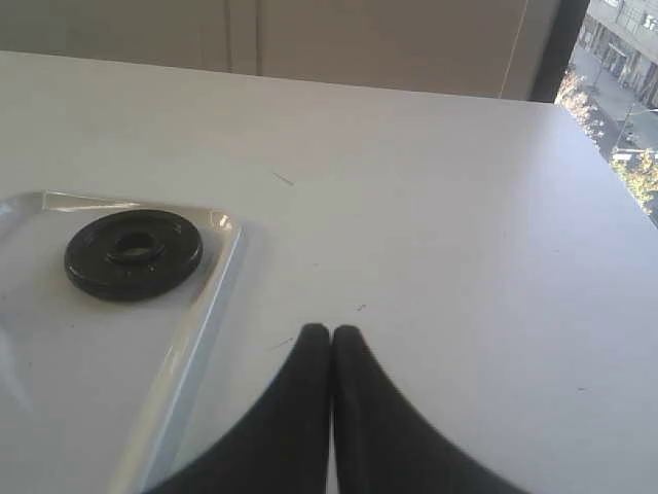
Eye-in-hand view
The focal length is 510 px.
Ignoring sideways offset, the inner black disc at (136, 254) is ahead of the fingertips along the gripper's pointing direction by 22 centimeters.
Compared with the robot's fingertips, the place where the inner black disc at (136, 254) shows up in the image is higher.
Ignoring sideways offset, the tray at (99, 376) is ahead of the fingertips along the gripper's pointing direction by 14 centimeters.
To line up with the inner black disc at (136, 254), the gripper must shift left.
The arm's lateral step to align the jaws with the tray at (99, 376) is 13 centimeters left.
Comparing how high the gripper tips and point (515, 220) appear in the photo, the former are lower.
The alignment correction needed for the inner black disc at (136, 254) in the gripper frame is 13 centimeters left and 7 centimeters down.
